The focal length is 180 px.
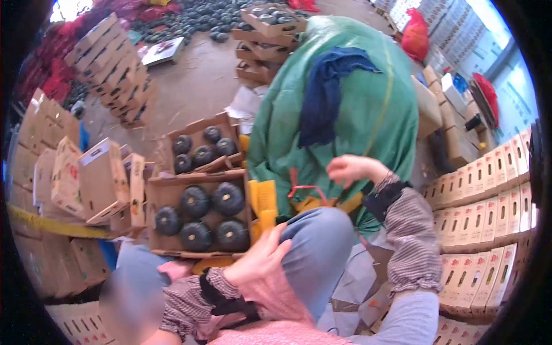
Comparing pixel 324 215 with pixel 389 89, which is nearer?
pixel 324 215

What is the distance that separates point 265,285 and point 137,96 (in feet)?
3.759

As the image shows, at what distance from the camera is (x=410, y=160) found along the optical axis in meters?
0.499

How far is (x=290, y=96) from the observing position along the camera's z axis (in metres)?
0.572

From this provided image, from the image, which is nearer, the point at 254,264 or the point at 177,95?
the point at 254,264

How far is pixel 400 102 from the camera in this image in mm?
448

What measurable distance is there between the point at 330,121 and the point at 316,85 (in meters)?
0.135

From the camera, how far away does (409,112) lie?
0.453 m

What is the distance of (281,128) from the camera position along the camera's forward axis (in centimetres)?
62.4

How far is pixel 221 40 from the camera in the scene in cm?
112.5

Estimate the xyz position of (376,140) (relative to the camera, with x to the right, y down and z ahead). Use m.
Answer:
(0.350, -0.080, 0.530)

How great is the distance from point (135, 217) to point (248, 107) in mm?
757

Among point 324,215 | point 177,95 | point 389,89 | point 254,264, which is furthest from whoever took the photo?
point 177,95

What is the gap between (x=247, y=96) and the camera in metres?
0.885

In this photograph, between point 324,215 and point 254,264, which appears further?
point 324,215

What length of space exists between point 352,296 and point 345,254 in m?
0.577

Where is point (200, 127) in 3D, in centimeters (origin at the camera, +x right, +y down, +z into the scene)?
(-33.0, -16.0, 72.4)

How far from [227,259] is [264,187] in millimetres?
282

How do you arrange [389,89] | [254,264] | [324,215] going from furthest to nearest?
[389,89]
[324,215]
[254,264]

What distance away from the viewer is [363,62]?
469mm

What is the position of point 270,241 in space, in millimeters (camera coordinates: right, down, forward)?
(-8, 146, 307)

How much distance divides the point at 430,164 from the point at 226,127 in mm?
1321

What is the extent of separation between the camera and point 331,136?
61.8cm
